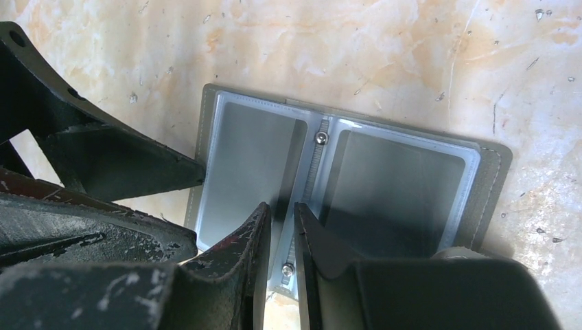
For pixel (250, 271) and pixel (106, 64), which is farther from the camera?
[1] pixel (106, 64) [2] pixel (250, 271)
[1] pixel (106, 64)
I need the actual distance from pixel (106, 64) to pixel (123, 135), not the on-screen one.
[1] 0.113 meters [2] 0.235 meters [3] 0.492 meters
[1] 0.113 meters
Say the depth of pixel (123, 135).
[1] 0.330 meters [2] 0.158 meters
[2] 0.158 meters
